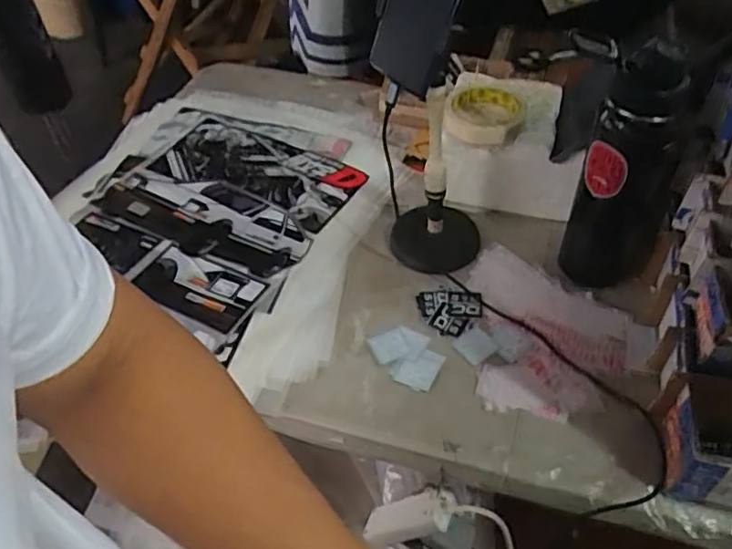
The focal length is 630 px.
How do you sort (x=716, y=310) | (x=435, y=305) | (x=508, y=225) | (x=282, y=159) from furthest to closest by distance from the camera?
(x=282, y=159) > (x=508, y=225) > (x=435, y=305) > (x=716, y=310)

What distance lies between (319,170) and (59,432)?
605 mm

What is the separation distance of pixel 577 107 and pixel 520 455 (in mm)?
400

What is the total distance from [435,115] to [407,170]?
0.732ft

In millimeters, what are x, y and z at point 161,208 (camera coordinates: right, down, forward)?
(-261, -85, 829)

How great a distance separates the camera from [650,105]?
1.832ft

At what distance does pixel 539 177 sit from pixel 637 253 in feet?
0.510

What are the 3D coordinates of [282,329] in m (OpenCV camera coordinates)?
(-0.090, 0.059, 0.688)

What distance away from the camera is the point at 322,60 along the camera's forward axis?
167.6cm

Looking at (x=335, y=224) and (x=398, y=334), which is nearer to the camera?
(x=398, y=334)

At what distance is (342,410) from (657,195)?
1.351ft

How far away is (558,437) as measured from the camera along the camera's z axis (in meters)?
0.588

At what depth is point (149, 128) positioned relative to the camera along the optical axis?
3.165 ft

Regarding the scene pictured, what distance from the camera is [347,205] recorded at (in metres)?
0.824

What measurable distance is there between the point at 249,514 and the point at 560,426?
0.375 meters

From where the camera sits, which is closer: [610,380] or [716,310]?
[716,310]

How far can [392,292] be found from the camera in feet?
2.402

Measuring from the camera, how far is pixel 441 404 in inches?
24.44

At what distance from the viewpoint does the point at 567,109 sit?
2.407 ft

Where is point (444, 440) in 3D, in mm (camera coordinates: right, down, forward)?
(74, 157, 591)

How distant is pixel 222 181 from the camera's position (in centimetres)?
84.8

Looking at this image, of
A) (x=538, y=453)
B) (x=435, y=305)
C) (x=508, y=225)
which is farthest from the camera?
(x=508, y=225)

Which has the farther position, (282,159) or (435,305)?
(282,159)
